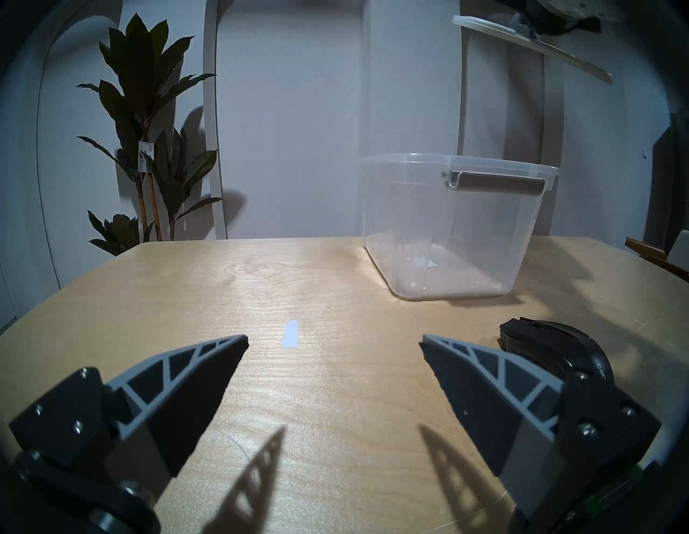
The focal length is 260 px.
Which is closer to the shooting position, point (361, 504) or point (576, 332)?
point (361, 504)

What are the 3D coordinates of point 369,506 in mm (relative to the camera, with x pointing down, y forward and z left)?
(117, 110, -15)

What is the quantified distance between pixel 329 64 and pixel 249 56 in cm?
43.2

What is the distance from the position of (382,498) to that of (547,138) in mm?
2204

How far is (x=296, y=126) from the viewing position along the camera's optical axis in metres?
1.376

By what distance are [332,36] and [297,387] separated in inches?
66.14

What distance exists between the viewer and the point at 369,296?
32.0cm

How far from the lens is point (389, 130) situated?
1.290 meters

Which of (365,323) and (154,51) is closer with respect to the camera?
(365,323)

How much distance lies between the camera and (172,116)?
1106 millimetres

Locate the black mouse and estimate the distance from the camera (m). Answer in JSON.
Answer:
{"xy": [551, 347], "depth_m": 0.170}

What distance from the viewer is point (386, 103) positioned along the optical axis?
4.083 feet

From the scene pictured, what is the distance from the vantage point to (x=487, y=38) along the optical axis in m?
1.328

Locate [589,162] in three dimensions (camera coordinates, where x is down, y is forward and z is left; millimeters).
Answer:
(-709, 1471, -1728)

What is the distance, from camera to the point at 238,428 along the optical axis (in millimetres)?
151

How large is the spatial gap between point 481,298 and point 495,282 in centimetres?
2.6

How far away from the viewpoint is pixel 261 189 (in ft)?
4.817
